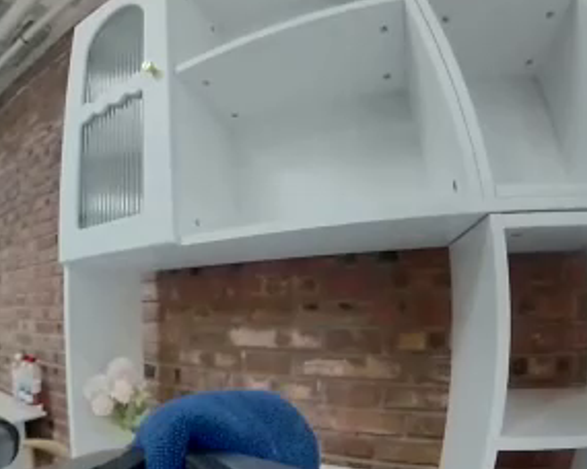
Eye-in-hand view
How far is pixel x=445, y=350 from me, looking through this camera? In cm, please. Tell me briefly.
Close to 61.1 centimetres.
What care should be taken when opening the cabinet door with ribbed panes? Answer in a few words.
Pull the knob gently
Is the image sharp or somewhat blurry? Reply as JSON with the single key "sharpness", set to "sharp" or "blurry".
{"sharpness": "blurry"}
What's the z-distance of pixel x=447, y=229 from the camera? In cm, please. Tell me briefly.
Depth: 45.1 centimetres.
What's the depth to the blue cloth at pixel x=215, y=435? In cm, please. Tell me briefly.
Approximately 8.7 centimetres.
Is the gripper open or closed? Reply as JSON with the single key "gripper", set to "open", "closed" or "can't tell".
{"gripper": "can't tell"}
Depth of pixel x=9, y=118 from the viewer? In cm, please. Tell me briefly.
That's 121.5 centimetres.
